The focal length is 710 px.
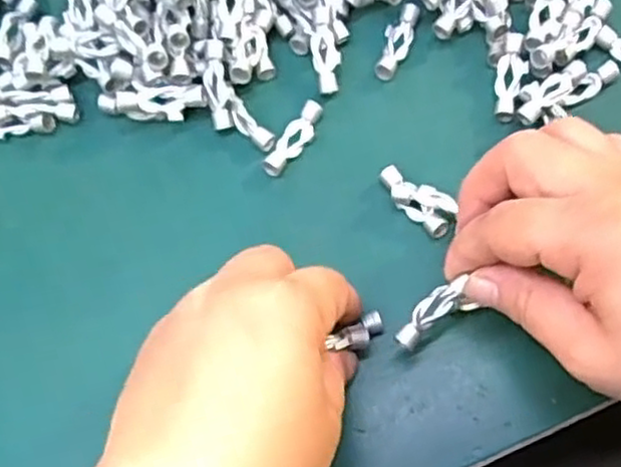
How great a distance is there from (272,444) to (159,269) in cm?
13.9

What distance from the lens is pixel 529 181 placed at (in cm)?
24.5

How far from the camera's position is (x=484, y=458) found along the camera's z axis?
26.9 cm

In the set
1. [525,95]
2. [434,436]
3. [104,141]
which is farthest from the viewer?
[104,141]

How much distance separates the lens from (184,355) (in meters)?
0.217

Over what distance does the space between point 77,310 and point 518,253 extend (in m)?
0.192

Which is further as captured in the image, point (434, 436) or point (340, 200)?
point (340, 200)

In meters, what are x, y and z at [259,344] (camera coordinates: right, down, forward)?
(-0.015, 0.033, 0.209)

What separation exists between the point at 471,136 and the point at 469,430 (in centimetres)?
13.1

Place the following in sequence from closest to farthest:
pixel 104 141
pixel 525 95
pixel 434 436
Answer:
pixel 434 436 < pixel 525 95 < pixel 104 141

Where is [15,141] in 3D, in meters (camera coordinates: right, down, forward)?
(-0.132, -0.041, 0.352)

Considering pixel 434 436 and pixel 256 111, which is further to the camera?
pixel 256 111

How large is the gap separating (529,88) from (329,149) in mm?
92

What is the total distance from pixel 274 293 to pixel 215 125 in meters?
0.135

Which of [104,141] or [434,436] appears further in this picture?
[104,141]

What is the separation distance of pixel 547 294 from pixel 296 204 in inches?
4.93

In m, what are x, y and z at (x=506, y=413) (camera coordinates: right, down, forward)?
(0.078, 0.071, 0.271)

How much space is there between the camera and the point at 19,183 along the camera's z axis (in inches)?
13.60

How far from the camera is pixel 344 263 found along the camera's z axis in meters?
0.310

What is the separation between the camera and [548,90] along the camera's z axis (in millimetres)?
308

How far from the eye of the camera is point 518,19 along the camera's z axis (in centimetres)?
33.2

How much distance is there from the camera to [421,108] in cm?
33.0

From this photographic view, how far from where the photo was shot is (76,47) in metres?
0.347
